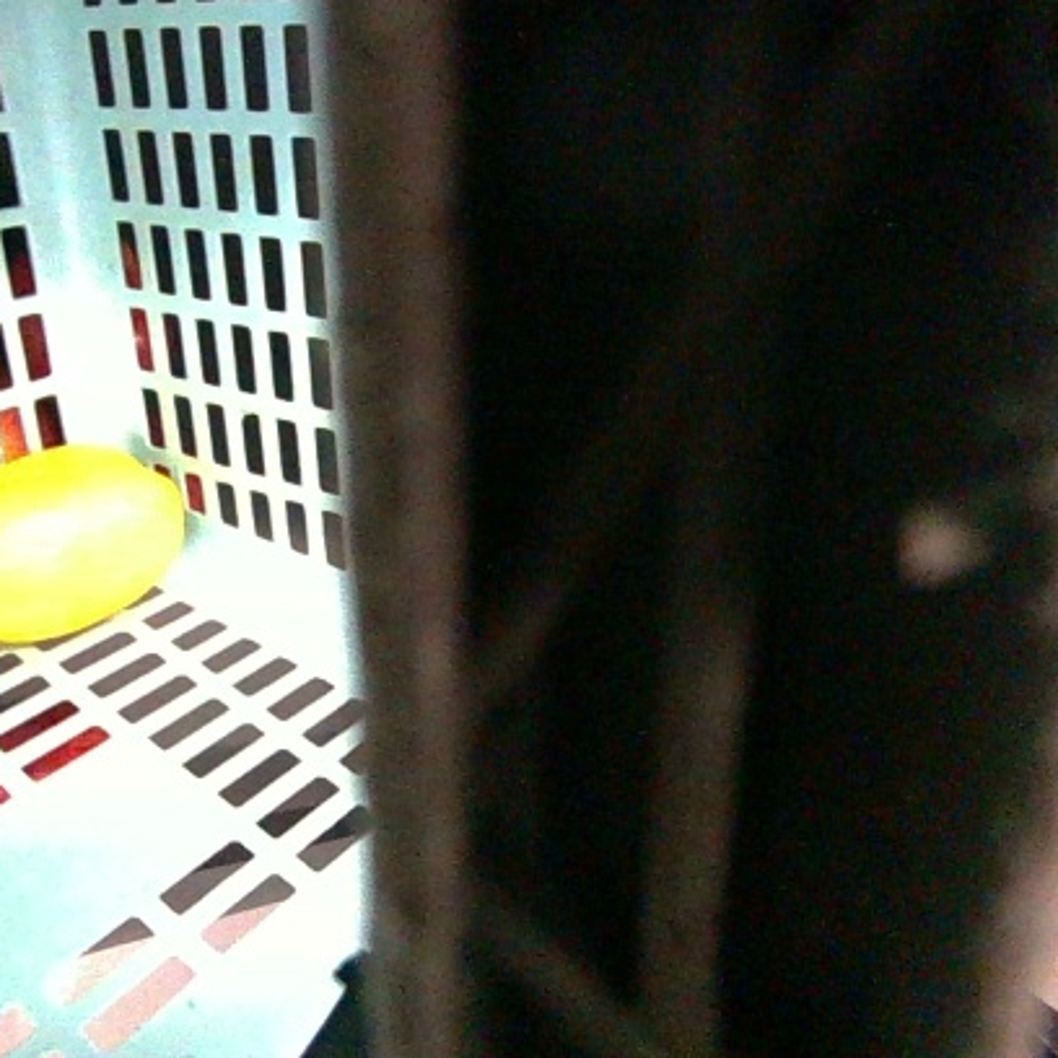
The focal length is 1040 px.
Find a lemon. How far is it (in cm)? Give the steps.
Pixel: (50, 545)
Opposite edges: (28, 456), (73, 634)
Size in pixels = sqrt((73 - 28)^2 + (634 - 456)^2) = 184 px
True size ≈ 5.7 cm
Depth = focal length * true size / size in pixels = 1040 * 5.7 / 184 = 32.2 cm
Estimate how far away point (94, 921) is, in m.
0.23
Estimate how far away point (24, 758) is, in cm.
27.6
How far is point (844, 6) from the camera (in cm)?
7.3
